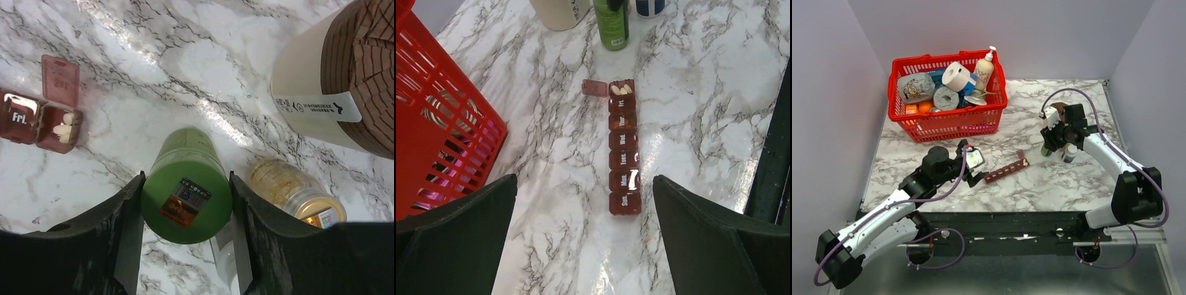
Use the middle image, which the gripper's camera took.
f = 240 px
The approach depth from the fingertips to the pill box seen at (622, 160) is about 0.11 m.
From the hand's current position, the basket seen at (433, 123) is to the left.
The horizontal offset in the image from the tool tip to the pill box seen at (622, 160) is 0.04 m right.
The gripper's remaining advance to be level with the basket seen at (433, 123) is 0.11 m.
